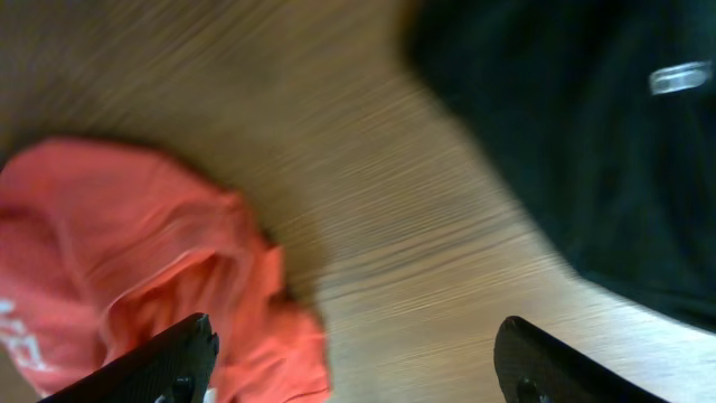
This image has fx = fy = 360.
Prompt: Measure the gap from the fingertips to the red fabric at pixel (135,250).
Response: 163 mm from the fingertips.

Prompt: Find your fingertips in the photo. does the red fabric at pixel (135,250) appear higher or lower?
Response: The red fabric at pixel (135,250) is higher in the photo.

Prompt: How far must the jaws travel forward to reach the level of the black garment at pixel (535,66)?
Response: 96 mm ahead.

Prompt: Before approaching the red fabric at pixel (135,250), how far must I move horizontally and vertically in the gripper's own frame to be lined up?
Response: It's 123 mm to the left and 38 mm down.

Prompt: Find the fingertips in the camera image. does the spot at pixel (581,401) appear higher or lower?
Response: In the camera image, the spot at pixel (581,401) appears lower than the fingertips.

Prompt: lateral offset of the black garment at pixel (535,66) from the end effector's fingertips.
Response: Something like 78 mm to the right.

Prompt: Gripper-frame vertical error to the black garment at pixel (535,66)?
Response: Just 59 mm up.

